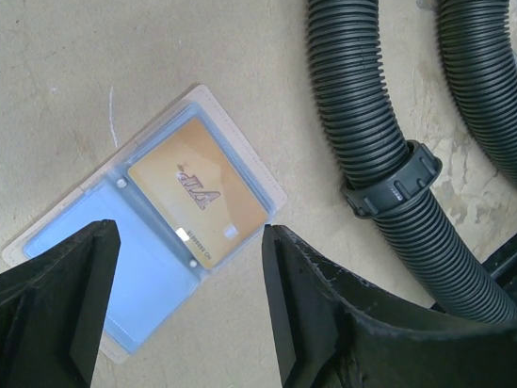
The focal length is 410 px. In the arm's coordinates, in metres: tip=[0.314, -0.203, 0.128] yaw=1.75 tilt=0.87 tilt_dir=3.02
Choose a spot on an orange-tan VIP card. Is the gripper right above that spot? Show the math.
Orange-tan VIP card: pixel (191, 185)
Going straight down, the gripper lands at: (135, 198)
Gap right in the picture ≈ 0.034 m
Gap up in the picture ≈ 0.008 m
Picture right, in the arm's axes = (cos(yaw), sin(yaw)) = (cos(1.75), sin(1.75)) = (-0.178, 0.984)
Picture up, in the arm's axes = (-sin(yaw), cos(yaw)) = (-0.984, -0.178)
Move = gap right × picture right + gap up × picture up = 0.034 × (-0.178, 0.984) + 0.008 × (-0.984, -0.178) = (-0.014, 0.032) m
New position = tip + move = (0.314, -0.203) + (-0.014, 0.032) = (0.300, -0.171) m
Distance to move = √((-0.014)² + 0.032²) = 0.035 m
Lined up (within 0.02 m)? 0.035 ≥ 0.02, so no
